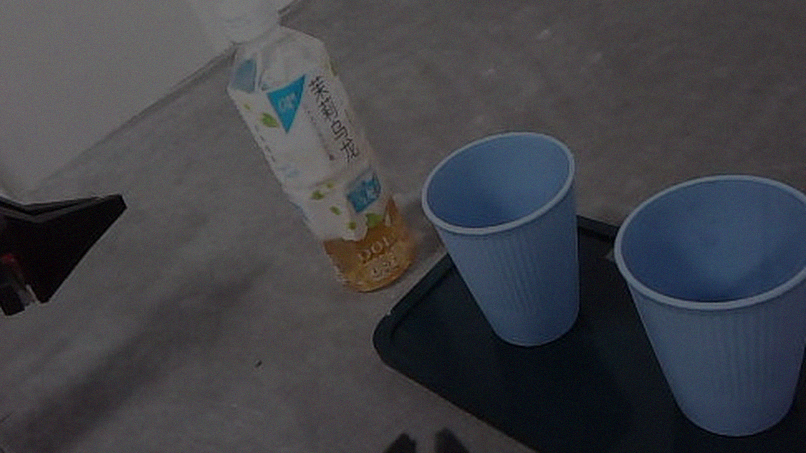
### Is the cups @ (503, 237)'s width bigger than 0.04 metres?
yes

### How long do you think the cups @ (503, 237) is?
~0.119 metres

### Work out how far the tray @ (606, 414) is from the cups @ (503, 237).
~0.108 metres

